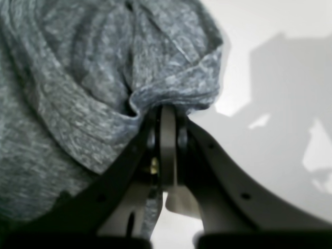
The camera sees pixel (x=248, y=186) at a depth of 6.0 cm.
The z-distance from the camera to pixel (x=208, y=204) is 7.3 cm.
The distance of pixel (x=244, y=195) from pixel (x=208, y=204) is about 2.0 cm.
